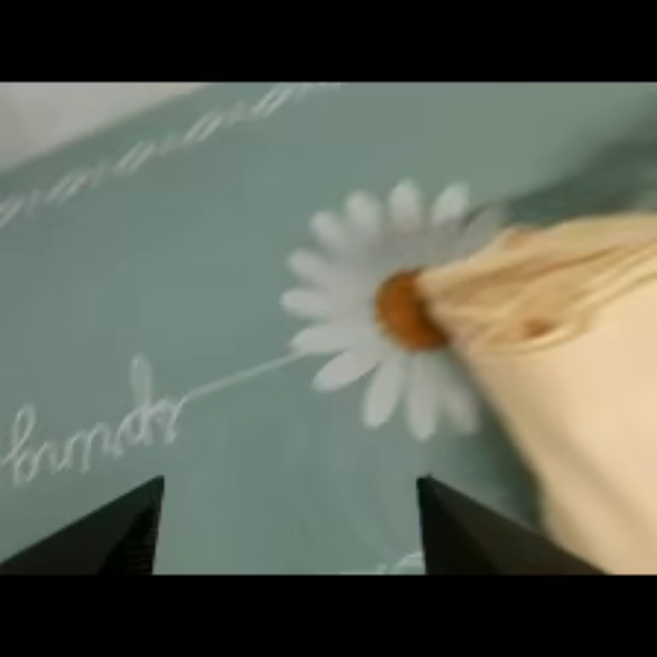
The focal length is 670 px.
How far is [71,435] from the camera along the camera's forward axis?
33.4 cm

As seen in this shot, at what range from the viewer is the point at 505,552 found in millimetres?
142

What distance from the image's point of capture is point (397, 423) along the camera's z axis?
322 millimetres

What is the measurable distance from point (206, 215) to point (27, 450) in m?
0.15

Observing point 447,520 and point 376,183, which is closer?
point 447,520

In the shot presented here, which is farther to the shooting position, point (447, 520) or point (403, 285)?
point (403, 285)

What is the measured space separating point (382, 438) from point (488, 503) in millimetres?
59

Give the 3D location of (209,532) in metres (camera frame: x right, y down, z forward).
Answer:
(-0.038, 0.083, 0.335)

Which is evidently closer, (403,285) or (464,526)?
(464,526)

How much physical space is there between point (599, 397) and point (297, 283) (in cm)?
14.3

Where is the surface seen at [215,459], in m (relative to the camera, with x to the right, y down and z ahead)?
(-0.034, 0.046, 0.331)

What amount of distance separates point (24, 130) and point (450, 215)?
0.21 metres

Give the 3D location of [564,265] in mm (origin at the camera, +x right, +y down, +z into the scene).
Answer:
(105, -38, 253)

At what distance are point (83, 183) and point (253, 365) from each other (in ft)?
0.40

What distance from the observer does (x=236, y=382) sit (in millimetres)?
327

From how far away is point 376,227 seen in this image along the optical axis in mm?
319

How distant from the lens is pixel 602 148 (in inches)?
12.12

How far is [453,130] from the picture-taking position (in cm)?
31.1

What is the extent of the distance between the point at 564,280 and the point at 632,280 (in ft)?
0.07

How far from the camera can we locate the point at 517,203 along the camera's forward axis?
1.028 feet

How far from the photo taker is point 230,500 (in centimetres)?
33.2
